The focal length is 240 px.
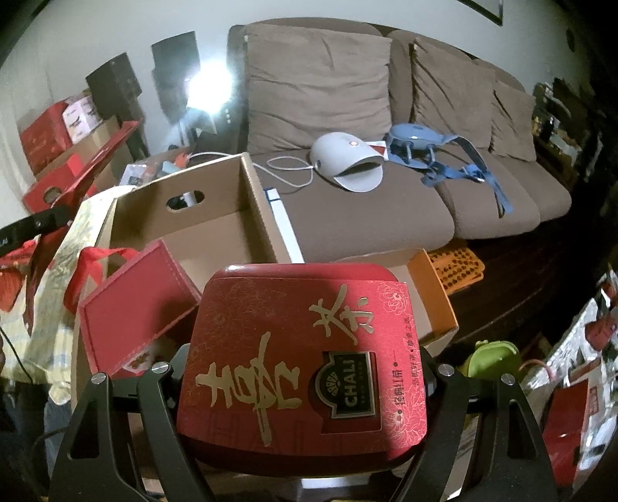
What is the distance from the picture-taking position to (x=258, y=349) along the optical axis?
0.07 metres

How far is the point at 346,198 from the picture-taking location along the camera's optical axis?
578mm

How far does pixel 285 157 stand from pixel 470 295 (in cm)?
87.0

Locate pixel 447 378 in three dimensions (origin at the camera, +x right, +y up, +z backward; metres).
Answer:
(0.049, -0.042, -0.062)

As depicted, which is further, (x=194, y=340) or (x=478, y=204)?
(x=478, y=204)

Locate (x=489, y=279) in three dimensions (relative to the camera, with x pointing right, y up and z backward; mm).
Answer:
(835, -104, -828)

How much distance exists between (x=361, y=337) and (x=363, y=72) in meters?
0.91

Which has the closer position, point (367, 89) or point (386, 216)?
point (386, 216)

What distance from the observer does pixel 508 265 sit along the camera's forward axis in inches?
34.17

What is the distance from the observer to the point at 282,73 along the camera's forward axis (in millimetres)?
606

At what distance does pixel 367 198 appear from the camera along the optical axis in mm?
583

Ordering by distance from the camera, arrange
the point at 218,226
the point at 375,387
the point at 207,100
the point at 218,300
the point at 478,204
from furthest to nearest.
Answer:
the point at 478,204 → the point at 207,100 → the point at 218,226 → the point at 218,300 → the point at 375,387

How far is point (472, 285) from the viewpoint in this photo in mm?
807

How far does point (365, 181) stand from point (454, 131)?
0.64 meters

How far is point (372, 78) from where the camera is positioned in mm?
657

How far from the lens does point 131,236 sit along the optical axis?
1.051 ft

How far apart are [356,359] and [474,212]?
2.389 ft

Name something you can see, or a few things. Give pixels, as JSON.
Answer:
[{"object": "brown sofa", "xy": [386, 161]}, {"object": "white wall", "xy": [116, 23]}]
